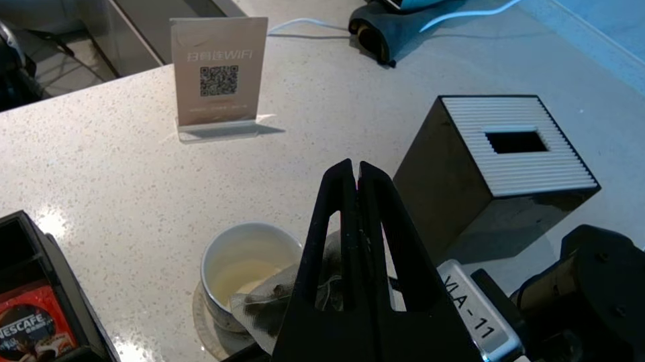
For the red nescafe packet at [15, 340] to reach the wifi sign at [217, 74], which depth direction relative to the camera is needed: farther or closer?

farther

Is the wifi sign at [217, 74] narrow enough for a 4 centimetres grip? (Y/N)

N

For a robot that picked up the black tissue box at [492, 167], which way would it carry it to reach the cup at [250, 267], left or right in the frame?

left

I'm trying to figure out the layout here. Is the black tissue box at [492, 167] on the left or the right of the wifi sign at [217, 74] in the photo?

right

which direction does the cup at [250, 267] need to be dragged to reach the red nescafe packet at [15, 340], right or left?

left

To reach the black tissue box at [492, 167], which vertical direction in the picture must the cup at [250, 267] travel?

up

